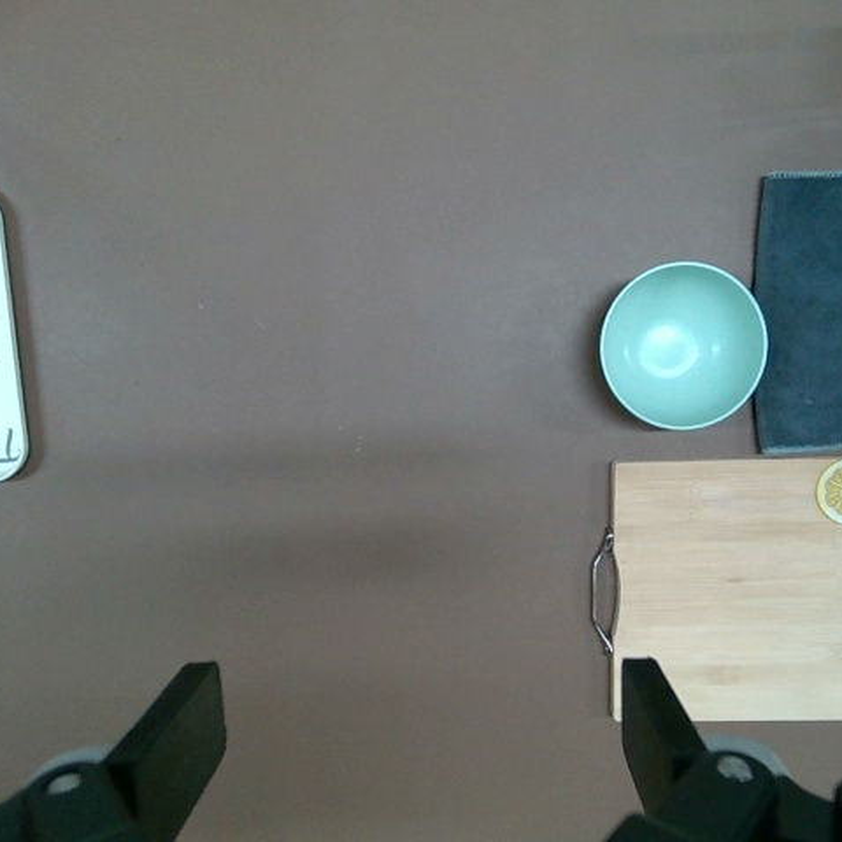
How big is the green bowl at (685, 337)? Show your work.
Physical size ≈ 13.2 cm
Opposite edges: (600, 345), (767, 345)
Size in pixels = 767 − 600 = 167 px
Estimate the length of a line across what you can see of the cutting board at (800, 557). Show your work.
Physical size ≈ 23.7 cm
Opposite edges: (800, 458), (800, 720)
Size in pixels = 720 − 458 = 262 px
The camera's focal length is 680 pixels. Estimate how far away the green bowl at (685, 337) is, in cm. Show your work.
Depth = focal length × physical size / size in pixels = 680 × 13.2 / 167 = 53.7 cm
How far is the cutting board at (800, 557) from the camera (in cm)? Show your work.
Depth = focal length × physical size / size in pixels = 680 × 23.7 / 262 = 61.5 cm
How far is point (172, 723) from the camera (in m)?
0.12
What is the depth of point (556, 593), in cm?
61.1
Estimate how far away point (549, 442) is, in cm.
60.1
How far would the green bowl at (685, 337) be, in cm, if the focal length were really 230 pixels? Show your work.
Depth = focal length × physical size / size in pixels = 230 × 13.2 / 167 = 18.2 cm
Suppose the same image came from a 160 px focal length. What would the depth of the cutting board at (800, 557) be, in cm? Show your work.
Depth = focal length × physical size / size in pixels = 160 × 23.7 / 262 = 14.5 cm
